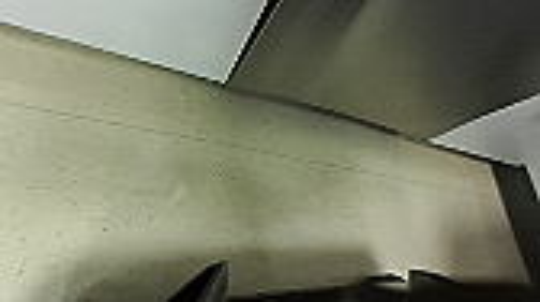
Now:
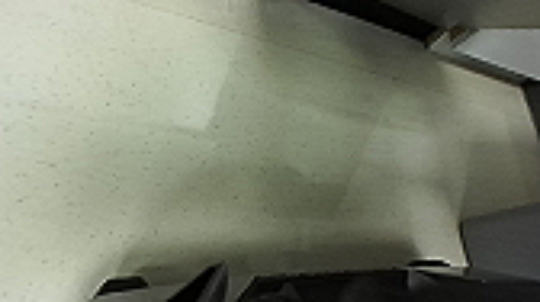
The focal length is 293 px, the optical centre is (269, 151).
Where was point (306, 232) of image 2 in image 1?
[269, 246]
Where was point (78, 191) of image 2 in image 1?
[26, 204]
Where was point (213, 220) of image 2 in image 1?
[173, 233]
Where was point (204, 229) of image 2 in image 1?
[163, 244]
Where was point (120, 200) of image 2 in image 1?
[73, 214]
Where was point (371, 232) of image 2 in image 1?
[332, 245]
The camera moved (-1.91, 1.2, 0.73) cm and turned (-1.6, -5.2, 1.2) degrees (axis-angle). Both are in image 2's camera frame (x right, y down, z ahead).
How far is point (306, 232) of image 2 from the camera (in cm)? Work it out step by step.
Same point in image 1: (269, 246)
Lens distortion: small
Corrected for the turn = (269, 246) rotated by (1.6, 5.2, -1.2) degrees = (297, 237)
Parallax in x = 297 - 306 = -9 px, too small to triangulate
Depth by eye ~ 64.2 cm
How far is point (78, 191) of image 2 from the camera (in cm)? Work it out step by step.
Same point in image 1: (26, 204)
Lens distortion: small
Corrected for the turn = (26, 204) rotated by (1.6, 5.2, -1.2) degrees = (70, 197)
Parallax in x = 70 - 78 = -8 px, too small to triangulate
Depth by eye ~ 52.4 cm
